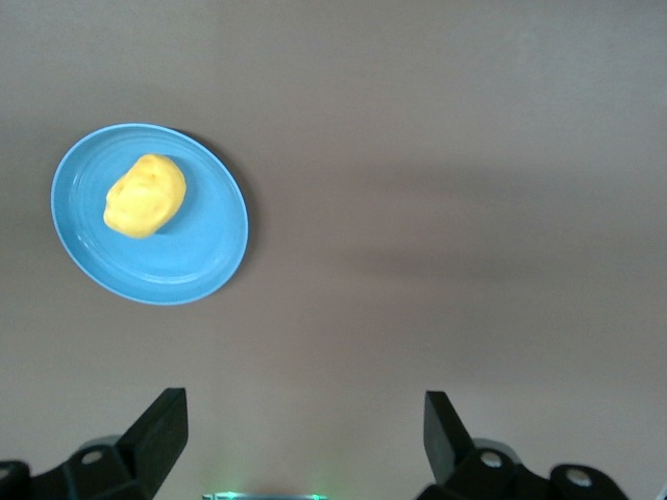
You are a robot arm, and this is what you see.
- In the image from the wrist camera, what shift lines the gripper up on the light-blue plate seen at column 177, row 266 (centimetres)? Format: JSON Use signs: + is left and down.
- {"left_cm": 16.8, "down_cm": -0.9}
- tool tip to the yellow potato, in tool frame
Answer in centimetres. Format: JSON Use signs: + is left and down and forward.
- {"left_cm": 17.1, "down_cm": -8.5, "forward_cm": 23.5}
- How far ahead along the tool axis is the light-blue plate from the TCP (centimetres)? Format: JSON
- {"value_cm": 30.1}
